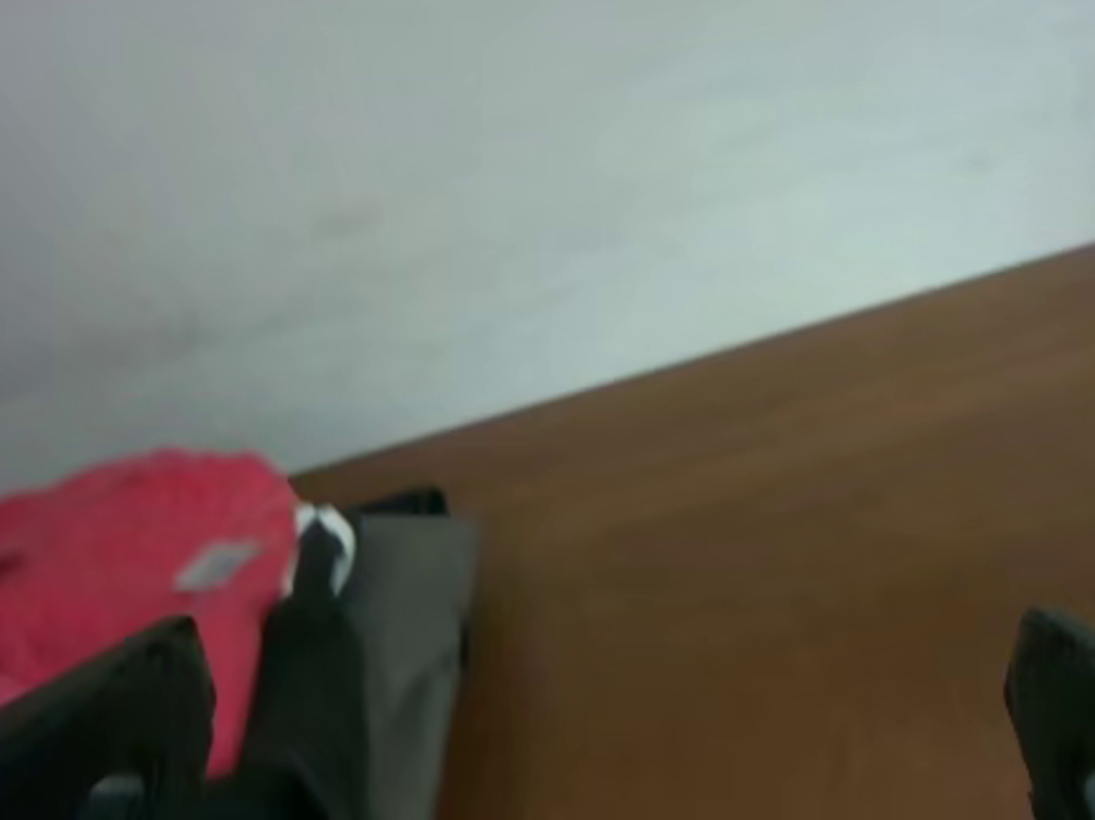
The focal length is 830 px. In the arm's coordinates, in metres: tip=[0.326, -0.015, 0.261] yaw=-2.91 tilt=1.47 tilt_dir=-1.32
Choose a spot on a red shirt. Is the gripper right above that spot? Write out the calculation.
Red shirt: pixel (54, 592)
Going straight down, the gripper lands: below the image
Gap right in the image ≈ -0.235 m
Gap up in the image ≈ 0.153 m
Image right, in the arm's axes = (cos(yaw), sin(yaw)) = (cos(-2.91), sin(-2.91)) = (-0.973, -0.230)
Image up, in the arm's axes = (-sin(yaw), cos(yaw)) = (0.230, -0.973)
Move = gap right × image right + gap up × image up = -0.235 × (-0.973, -0.230) + 0.153 × (0.230, -0.973) = (0.264, -0.095) m
Target = tip + move = (0.326, -0.015) + (0.264, -0.095) = (0.590, -0.110) m
Length of the move = √(0.264² + (-0.095)²) = 0.281 m
Lined up (within 0.02 m)? 0.281 ≥ 0.02, so no
